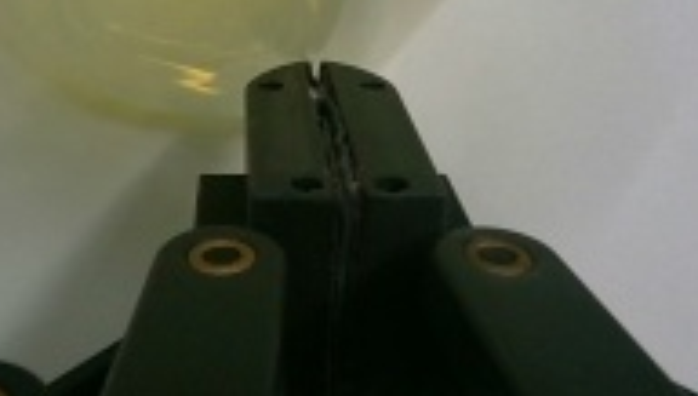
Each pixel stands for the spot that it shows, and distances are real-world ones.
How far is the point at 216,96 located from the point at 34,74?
3.1cm

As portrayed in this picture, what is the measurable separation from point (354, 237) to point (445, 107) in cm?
6.9

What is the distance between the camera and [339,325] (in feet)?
0.265

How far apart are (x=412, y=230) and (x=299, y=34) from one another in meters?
0.066

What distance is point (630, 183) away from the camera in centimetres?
14.5

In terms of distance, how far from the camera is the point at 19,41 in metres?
0.125

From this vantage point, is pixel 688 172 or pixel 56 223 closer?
pixel 56 223

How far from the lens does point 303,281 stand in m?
0.079

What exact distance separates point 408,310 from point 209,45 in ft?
0.214

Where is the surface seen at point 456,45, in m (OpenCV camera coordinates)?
(0.019, -0.029, 0.149)

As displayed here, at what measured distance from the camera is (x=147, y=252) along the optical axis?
0.117 meters

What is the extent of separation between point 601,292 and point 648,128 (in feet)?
0.115

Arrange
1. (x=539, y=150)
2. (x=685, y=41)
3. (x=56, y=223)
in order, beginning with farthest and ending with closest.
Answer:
(x=685, y=41) > (x=539, y=150) > (x=56, y=223)

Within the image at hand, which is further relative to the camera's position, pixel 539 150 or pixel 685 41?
pixel 685 41

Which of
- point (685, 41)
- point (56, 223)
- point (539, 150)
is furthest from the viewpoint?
point (685, 41)

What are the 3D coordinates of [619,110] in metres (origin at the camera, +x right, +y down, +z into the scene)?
(0.049, -0.016, 0.152)

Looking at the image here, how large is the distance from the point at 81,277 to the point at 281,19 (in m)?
0.056

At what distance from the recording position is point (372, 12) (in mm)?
142

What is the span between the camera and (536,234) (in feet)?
0.447

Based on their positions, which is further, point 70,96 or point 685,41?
point 685,41

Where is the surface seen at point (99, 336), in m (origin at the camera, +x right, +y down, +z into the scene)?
(-0.035, 0.019, 0.110)

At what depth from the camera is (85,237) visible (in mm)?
115

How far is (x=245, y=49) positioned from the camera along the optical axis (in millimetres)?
130
